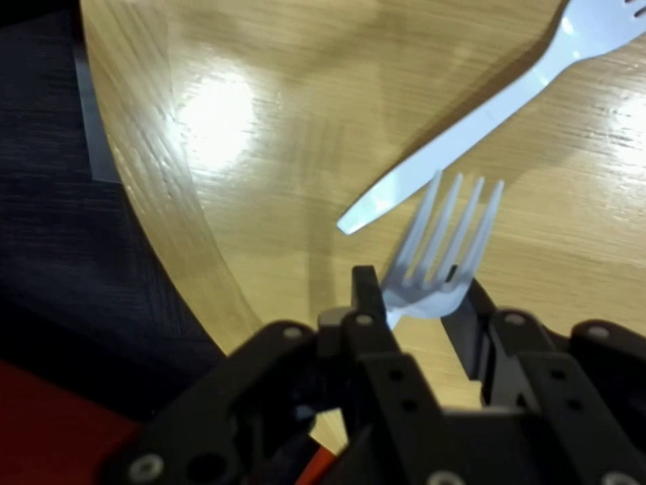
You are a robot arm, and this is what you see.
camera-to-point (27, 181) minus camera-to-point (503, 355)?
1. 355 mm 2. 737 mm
2

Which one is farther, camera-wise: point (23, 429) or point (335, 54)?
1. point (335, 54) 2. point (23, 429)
2

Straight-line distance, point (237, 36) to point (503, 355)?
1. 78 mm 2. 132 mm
2

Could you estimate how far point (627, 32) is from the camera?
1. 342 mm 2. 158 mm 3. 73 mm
2

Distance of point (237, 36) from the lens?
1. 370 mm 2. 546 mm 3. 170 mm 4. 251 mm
3

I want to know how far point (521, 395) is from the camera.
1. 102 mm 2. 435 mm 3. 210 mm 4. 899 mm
1

